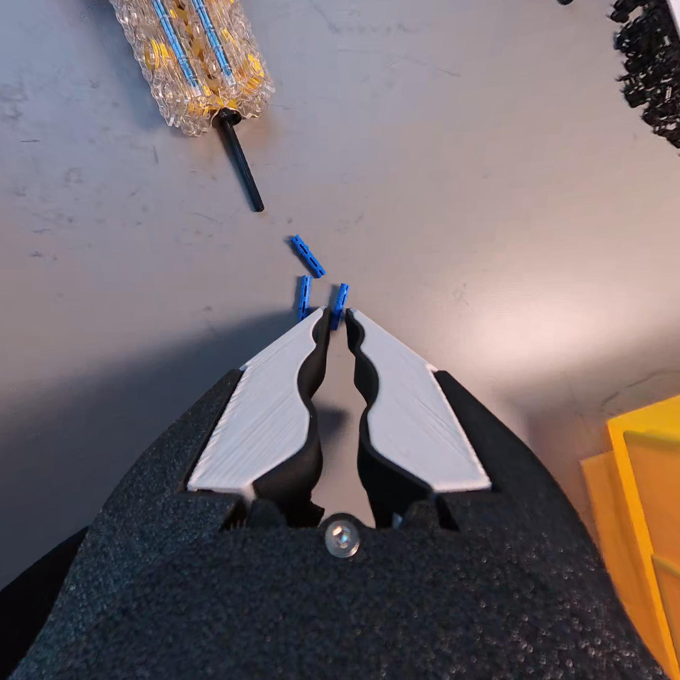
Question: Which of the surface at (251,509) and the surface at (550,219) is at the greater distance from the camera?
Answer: surface at (550,219)

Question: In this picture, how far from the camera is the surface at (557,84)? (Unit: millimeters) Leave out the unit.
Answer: 172

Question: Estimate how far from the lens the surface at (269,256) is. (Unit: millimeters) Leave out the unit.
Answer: 154

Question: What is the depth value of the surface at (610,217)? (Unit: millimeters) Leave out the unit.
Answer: 175

